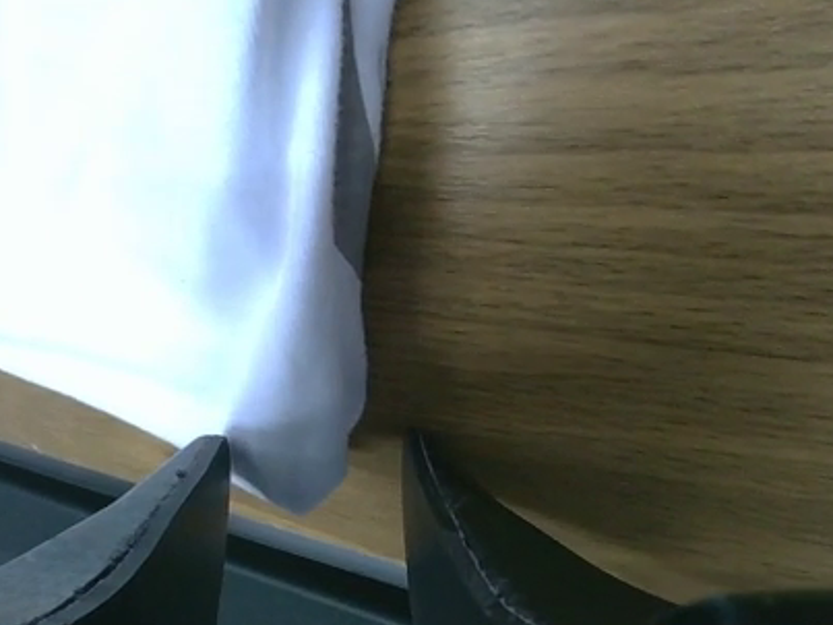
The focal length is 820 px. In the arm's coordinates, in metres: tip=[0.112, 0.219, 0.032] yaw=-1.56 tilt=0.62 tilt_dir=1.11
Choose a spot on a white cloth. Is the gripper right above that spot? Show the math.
White cloth: pixel (11, 94)
Going straight down, the gripper lands at: (314, 453)
Gap right in the image ≈ -0.053 m
Gap up in the image ≈ 0.059 m
Image right, in the arm's axes = (cos(yaw), sin(yaw)) = (cos(-1.56), sin(-1.56)) = (0.011, -1.000)
Image up, in the arm's axes = (-sin(yaw), cos(yaw)) = (1.000, 0.011)
Move = gap right · image right + gap up · image up = -0.053 · (0.011, -1.000) + 0.059 · (1.000, 0.011) = (0.058, 0.054) m
Goal = tip + move = (0.112, 0.219) + (0.058, 0.054) = (0.170, 0.273) m
Distance to move = √(0.058² + 0.054²) = 0.079 m
Lined up (within 0.02 m)? 0.079 ≥ 0.02, so no
